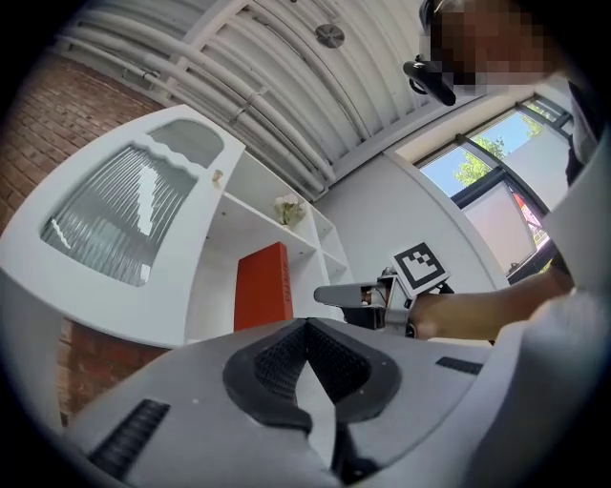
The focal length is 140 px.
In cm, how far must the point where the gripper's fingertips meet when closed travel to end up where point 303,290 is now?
47.0

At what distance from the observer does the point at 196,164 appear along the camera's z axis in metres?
0.267

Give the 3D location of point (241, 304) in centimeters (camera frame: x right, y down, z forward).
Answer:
(-18.8, 17.6, 37.5)

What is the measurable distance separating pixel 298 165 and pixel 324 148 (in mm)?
583

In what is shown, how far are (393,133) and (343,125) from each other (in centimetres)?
58.7

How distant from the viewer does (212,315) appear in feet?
1.206

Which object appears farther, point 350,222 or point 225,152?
point 350,222

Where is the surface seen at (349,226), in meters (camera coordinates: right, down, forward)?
(0.414, -0.165, 1.340)

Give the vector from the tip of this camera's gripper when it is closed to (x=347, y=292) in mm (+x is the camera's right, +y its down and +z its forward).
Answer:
(48, 13, 77)

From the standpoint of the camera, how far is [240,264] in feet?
1.507

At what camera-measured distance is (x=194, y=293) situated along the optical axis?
35.8cm

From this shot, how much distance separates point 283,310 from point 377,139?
1.934 meters

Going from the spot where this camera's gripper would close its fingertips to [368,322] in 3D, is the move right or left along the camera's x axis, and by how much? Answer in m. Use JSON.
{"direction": "right", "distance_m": 0.081}

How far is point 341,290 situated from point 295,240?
353 mm

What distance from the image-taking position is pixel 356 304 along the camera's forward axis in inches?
6.87

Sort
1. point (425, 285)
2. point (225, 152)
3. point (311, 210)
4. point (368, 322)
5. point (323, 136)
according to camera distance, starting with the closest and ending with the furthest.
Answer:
point (425, 285), point (368, 322), point (225, 152), point (311, 210), point (323, 136)

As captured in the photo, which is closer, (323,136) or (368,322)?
(368,322)

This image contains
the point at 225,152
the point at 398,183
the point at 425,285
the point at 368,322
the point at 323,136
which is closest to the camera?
the point at 425,285

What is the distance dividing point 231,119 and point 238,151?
821 millimetres

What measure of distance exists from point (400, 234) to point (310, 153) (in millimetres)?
1016

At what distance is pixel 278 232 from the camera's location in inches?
18.53

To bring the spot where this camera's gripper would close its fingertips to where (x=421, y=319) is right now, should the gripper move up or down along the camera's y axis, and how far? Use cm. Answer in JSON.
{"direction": "down", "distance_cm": 3.4}

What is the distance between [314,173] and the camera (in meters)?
1.616

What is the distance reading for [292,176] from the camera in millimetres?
1366

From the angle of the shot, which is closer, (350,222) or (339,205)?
(350,222)

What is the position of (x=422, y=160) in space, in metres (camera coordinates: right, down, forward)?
(1.472, -1.059, 1.389)

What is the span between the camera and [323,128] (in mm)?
1339
